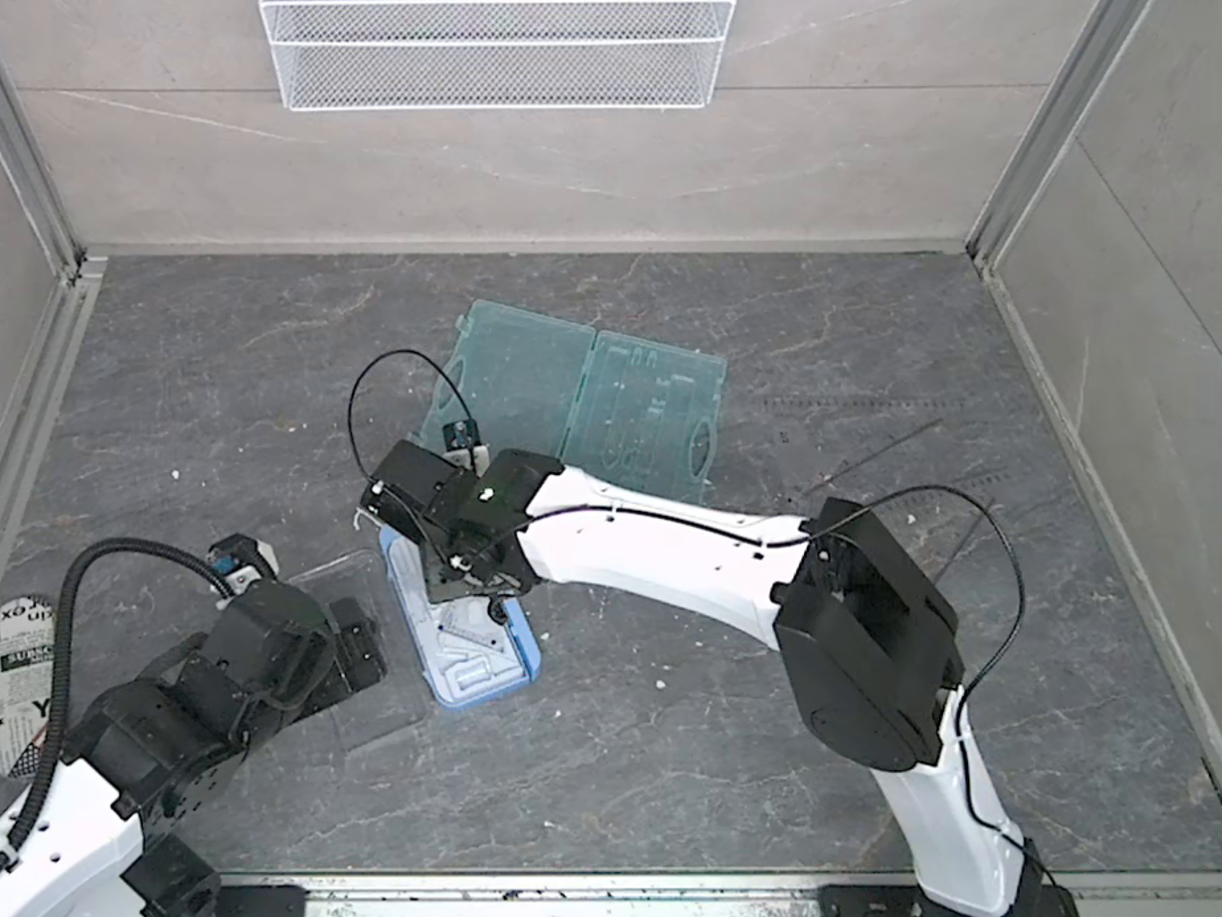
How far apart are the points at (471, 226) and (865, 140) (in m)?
0.490
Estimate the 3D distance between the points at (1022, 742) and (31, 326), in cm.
116.7
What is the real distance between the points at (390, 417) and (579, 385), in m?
0.216
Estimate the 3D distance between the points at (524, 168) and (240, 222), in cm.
37.6
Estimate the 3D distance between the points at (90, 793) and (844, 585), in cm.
44.8
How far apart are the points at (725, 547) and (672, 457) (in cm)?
48.2
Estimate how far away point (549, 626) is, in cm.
91.8
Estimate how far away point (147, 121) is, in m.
1.117
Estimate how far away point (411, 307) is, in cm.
118.3
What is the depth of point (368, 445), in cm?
104.9
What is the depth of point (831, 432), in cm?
105.8
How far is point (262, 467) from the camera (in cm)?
103.4
